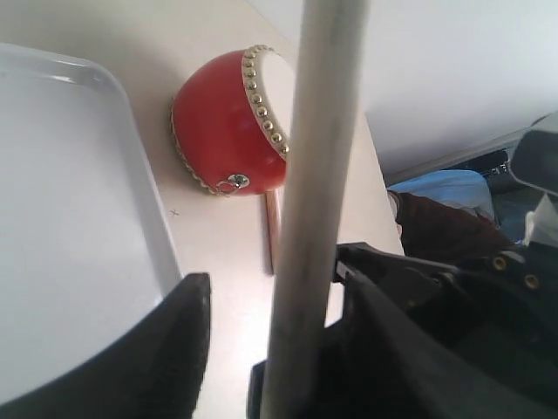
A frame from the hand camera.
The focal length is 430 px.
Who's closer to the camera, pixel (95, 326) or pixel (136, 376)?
Pixel (136, 376).
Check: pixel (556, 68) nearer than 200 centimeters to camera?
Yes.
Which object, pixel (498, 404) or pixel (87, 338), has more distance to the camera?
Pixel (87, 338).
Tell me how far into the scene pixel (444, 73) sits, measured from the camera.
97.9 centimeters.
